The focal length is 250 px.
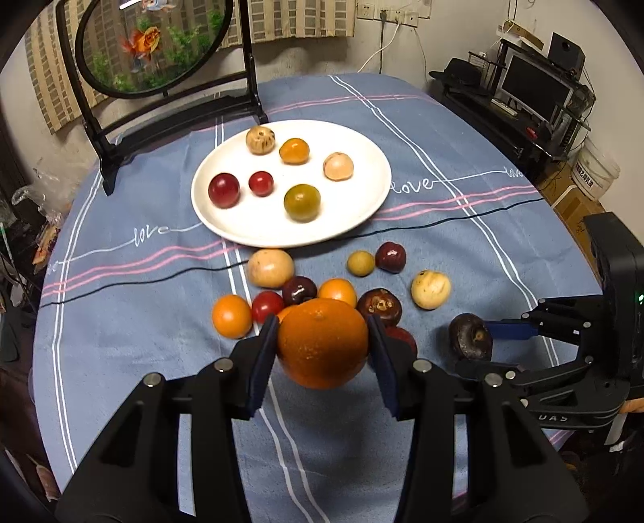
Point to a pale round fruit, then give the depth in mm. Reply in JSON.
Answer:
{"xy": [429, 289], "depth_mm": 208}

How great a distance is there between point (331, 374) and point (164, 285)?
228 millimetres

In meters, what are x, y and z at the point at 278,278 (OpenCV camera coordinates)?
(-0.039, 0.021, 0.223)

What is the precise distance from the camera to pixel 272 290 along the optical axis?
0.775ft

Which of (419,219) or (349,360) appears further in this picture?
(419,219)

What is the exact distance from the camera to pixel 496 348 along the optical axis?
0.20 meters

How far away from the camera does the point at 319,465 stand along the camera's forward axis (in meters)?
0.14

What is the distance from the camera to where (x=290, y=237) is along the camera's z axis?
10.39 inches

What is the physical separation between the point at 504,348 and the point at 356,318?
207mm

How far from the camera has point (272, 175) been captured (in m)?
0.32

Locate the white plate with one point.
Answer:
(362, 209)

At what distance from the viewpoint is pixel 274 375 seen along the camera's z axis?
0.19 metres

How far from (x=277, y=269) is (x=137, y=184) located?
1.096 feet

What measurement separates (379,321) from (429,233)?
0.664 feet

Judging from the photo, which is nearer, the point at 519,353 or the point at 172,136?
the point at 519,353

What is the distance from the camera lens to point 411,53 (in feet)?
2.94

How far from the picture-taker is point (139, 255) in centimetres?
25.4

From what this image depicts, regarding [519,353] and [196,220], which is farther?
[196,220]

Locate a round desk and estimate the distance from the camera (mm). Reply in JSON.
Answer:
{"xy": [462, 169], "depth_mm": 337}

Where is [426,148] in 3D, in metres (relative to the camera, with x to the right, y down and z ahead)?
(0.177, -0.179, 0.362)
